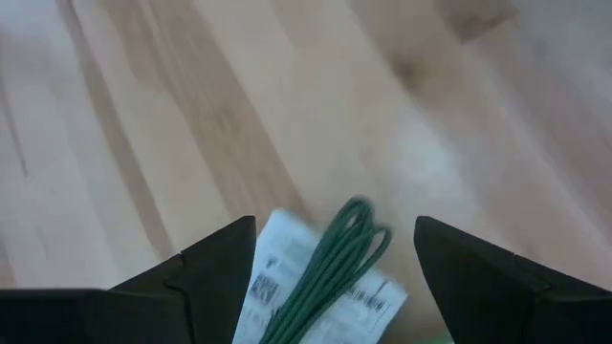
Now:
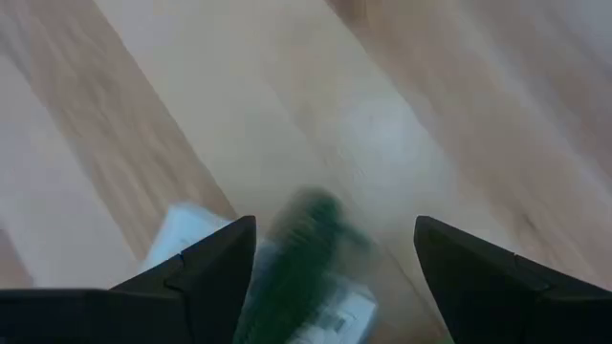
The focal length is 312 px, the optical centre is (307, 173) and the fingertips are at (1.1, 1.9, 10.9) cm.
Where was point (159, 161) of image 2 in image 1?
[262, 176]
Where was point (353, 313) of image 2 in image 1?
[387, 300]
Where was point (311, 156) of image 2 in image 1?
[367, 179]
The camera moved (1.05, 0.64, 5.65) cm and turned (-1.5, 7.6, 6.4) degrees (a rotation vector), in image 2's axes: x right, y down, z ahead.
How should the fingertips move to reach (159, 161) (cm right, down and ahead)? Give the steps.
Match in image 1: (262, 176)
Lens distortion: small
Without the rotation = (262, 176) rotated by (1.5, -7.6, -6.4) degrees = (219, 175)
Parallax in x = 219 − 159 = 60 px
Pixels from centre = 219 − 307 = -88 px
Depth = (focal length × move right − pixels from centre × move ahead) / parallax = (312 × 1.05 − (-88) × 5.65) / 60 = (327.6 − (-497.2)) / 60 = 824.8 / 60 = 13.7 cm
Right of the camera = (x − centre x) × depth / focal length = (159 − 307) × 13.7 / 312 = -6.5 cm
Down from the camera = (y − centre y) × depth / focal length = (161 − 173) × 13.7 / 312 = -0.5 cm
From the fingertips = (right, down, depth) − fingertips = (-6.5, -0.5, 13.7) − (1.1, 1.9, 10.9) = (-7.6, -2.4, 2.8) cm
Between the fingers? no
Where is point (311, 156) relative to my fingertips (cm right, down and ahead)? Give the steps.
Match in image 1: (367, 179)
Lens distortion: small, but the shift is too small to rely on once the turn is undone
Depth ≈ 13.4 cm
Right of the camera = (x − centre x) × depth / focal length = (311 − 307) × 13.4 / 312 = 0.2 cm
Down from the camera = (y − centre y) × depth / focal length = (156 − 173) × 13.4 / 312 = -0.7 cm
From the fingertips = (right, down, depth) − fingertips = (0.2, -0.7, 13.4) − (1.1, 1.9, 10.9) = (-0.9, -2.6, 2.5) cm
Between the fingers? no
